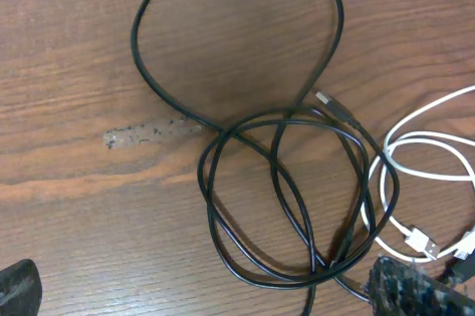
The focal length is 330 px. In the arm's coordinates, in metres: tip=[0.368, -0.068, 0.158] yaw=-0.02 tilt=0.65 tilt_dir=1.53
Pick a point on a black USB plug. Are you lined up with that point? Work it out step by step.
Black USB plug: at (461, 270)
Where the gripper would land if lowered straight down: (195, 268)
Error right in the image: about 0.208 m
Error up in the image: about -0.001 m
Image right, in the arm's axes = (cos(yaw), sin(yaw)) = (cos(-0.02), sin(-0.02)) = (1.000, -0.020)
Image up, in the arm's axes = (-sin(yaw), cos(yaw)) = (0.020, 1.000)
Move = error right * image right + error up * image up = 0.208 * (1.000, -0.020) + (-0.001) * (0.020, 1.000) = (0.208, -0.005) m
Goal = tip + move = (0.368, -0.068) + (0.208, -0.005) = (0.576, -0.073) m
Distance to move = sqrt(0.208^2 + (-0.005)^2) = 0.208 m
Lined up (within 0.02 m)? 0.208 >= 0.02, so no
